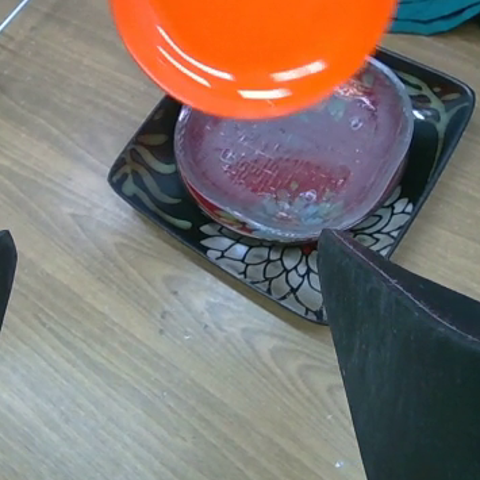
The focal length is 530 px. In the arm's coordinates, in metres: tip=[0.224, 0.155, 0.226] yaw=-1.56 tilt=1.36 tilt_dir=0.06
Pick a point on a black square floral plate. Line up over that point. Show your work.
Black square floral plate: at (279, 271)
Going straight down, the gripper lands at: (247, 358)
Error right in the picture ≈ 0.026 m
Error up in the picture ≈ 0.049 m
Picture right, in the arm's axes = (cos(yaw), sin(yaw)) = (cos(-1.56), sin(-1.56)) = (0.011, -1.000)
Picture up, in the arm's axes = (-sin(yaw), cos(yaw)) = (1.000, 0.011)
Move = error right × picture right + error up × picture up = 0.026 × (0.011, -1.000) + 0.049 × (1.000, 0.011) = (0.049, -0.025) m
New position = tip + move = (0.224, 0.155) + (0.049, -0.025) = (0.273, 0.130) m
Distance to move = √(0.049² + (-0.025)²) = 0.055 m
Lined up to begin with (within 0.02 m)? 0.055 ≥ 0.02, so no
